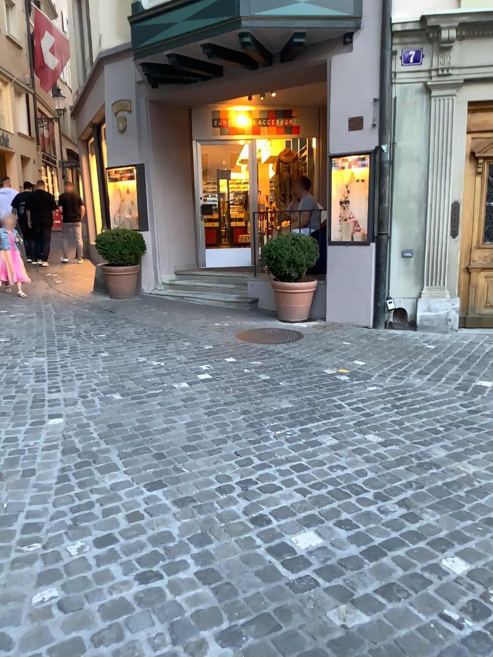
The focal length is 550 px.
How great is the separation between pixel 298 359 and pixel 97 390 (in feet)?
6.01

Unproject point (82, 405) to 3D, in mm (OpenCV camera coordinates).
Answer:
(-1109, 573, 3713)

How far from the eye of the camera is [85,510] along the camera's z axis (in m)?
2.40

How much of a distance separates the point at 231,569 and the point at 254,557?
0.12 metres

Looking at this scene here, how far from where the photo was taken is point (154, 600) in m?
1.83

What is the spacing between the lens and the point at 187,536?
2.21m

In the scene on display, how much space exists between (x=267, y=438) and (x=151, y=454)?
681 mm

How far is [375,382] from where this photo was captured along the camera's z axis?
170 inches

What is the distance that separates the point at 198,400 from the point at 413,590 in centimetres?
218

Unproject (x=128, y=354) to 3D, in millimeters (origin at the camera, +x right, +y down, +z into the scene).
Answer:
(-1064, 299, 4969)

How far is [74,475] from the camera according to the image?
8.99ft

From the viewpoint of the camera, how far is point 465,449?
3090 millimetres

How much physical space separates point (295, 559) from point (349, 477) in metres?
0.76

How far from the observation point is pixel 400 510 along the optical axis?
242 cm

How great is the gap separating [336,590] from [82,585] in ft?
2.91

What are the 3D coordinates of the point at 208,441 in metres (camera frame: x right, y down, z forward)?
(-0.22, 0.70, 3.16)

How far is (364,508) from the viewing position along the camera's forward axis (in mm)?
2436

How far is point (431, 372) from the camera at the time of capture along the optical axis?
4617mm
